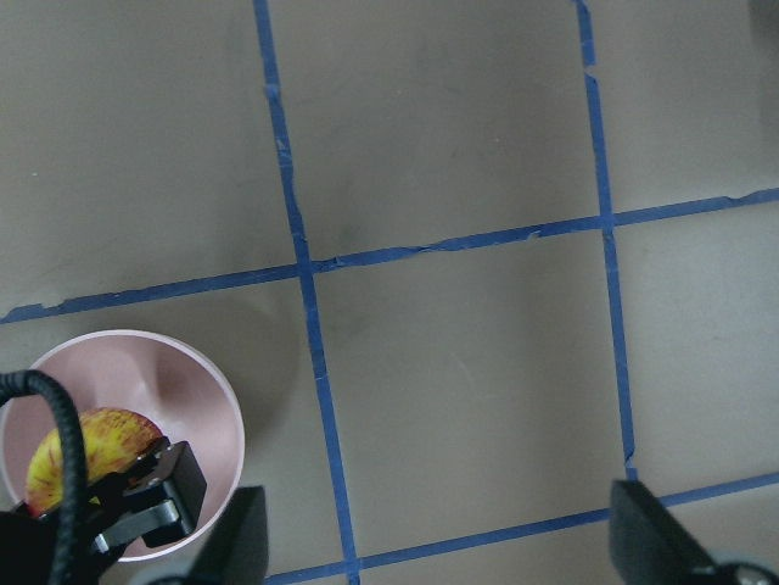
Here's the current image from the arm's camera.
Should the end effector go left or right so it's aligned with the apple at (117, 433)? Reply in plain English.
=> Horizontally, the apple at (117, 433) is offset from the gripper to the left.
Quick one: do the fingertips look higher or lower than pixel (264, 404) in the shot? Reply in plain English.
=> The fingertips are lower in the shot.
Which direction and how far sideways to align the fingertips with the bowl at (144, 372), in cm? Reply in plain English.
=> To line the gripper up with the bowl at (144, 372), it needs to move 19.4 cm left.
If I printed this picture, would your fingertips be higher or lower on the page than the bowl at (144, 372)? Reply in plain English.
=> In the picture, the fingertips appear lower than the bowl at (144, 372).
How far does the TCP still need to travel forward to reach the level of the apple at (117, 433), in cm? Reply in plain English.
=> Moving straight along its axis, the tool tip reaches the level of the apple at (117, 433) after 15.8 cm.
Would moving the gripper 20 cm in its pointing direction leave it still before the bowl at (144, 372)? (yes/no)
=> Yes.
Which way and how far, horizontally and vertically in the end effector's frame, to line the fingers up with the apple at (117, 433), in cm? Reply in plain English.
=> Aligning the claw with the apple at (117, 433) in the gripper's frame takes 16.9 cm left and 3.6 cm down.
